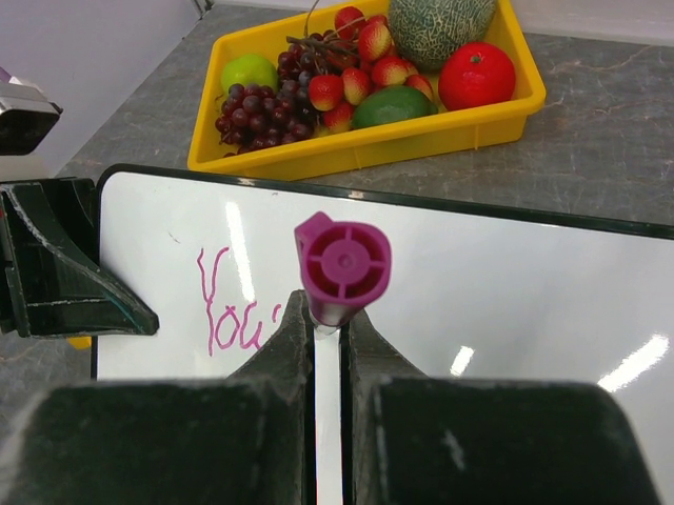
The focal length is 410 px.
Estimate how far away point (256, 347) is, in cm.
24.4
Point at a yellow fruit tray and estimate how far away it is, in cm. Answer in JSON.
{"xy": [490, 125], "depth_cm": 40.4}
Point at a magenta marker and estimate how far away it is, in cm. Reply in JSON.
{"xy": [344, 257], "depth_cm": 6.4}
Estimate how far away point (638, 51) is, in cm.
45.4
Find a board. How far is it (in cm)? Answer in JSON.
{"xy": [501, 294], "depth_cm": 18.6}
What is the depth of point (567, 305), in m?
0.176
